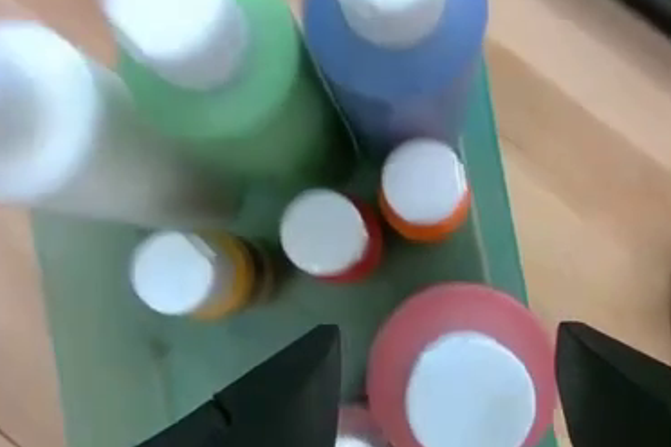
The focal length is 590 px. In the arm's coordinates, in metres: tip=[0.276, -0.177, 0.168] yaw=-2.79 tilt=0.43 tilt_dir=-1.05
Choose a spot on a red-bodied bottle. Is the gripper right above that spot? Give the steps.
Red-bodied bottle: at (464, 386)
Going straight down, the gripper lands at: (462, 346)
Gap right in the picture: about 0.000 m
Gap up in the picture: about -0.009 m
Picture right, in the arm's axes = (cos(yaw), sin(yaw)) = (cos(-2.79), sin(-2.79)) = (-0.939, -0.344)
Picture up, in the arm's axes = (-sin(yaw), cos(yaw)) = (0.344, -0.939)
Move = gap right * picture right + gap up * picture up = 0.000 * (-0.939, -0.344) + (-0.009) * (0.344, -0.939) = (-0.003, 0.008) m
Target = tip + move = (0.276, -0.177) + (-0.003, 0.008) = (0.273, -0.169) m
Length of the move = sqrt((-0.003)^2 + 0.008^2) = 0.009 m
Lined up (within 0.02 m)? 0.009 < 0.02, so yes
